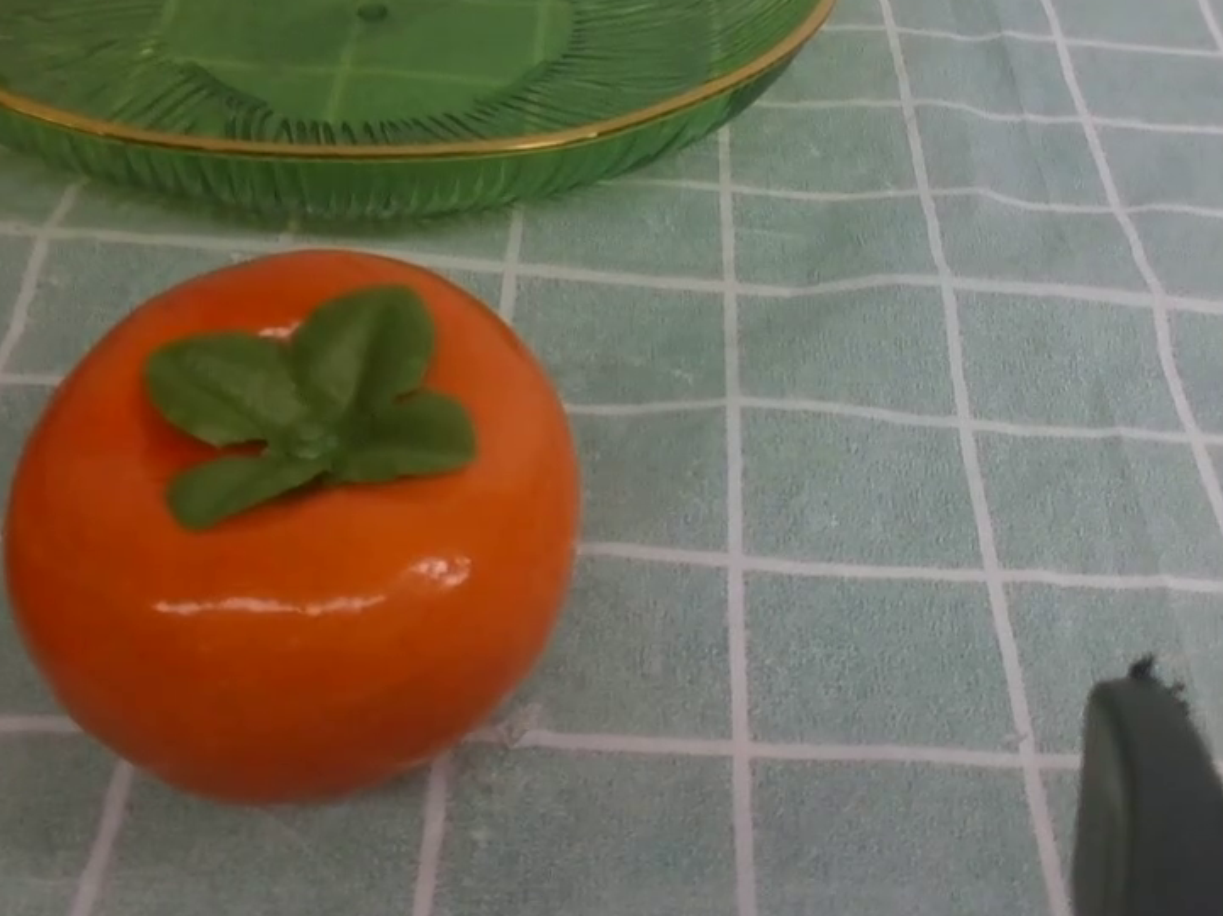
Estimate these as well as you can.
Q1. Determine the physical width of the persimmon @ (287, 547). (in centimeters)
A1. About 8.4cm across.

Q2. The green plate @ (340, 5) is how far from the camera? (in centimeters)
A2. Maybe 40.0cm.

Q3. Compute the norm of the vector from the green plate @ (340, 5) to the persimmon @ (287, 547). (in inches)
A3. Looks like 9.3in.

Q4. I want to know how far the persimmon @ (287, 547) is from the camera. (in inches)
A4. I'd say 8.0in.

